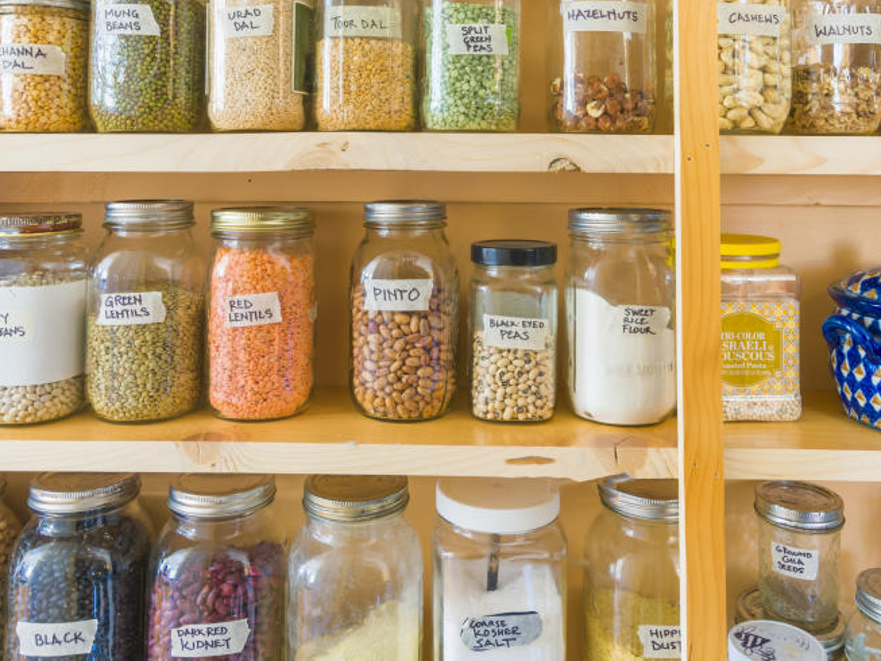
Q: Estimate depth: the glass mason jar at (145, 312). Measure in cm.
A: 67.9 cm
Q: What is the distance between the camera and the point at (598, 289)? Measure in cm.
A: 69.6 cm
Q: the point at (313, 154) or the point at (476, 200) nearer to camera
A: the point at (313, 154)
Q: What distance is the point at (364, 143) from the camera at? Measure in cm.
A: 64.8 cm
Q: How far are the glass mason jar at (145, 312) and the point at (598, 289) from each other? Measure in cm.
A: 36.5 cm
Q: What's the as-the-crow-flies distance from the point at (476, 200) to the point at (313, 154)? Measure in cm.
A: 21.1 cm
